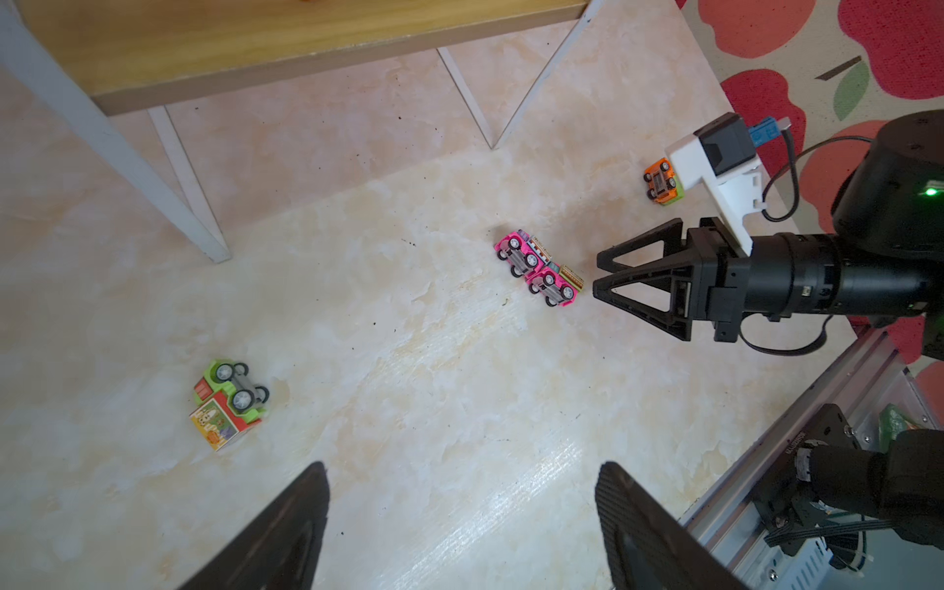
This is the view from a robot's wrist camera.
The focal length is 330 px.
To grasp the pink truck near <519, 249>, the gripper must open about 4 cm.
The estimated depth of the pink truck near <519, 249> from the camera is 32 cm.
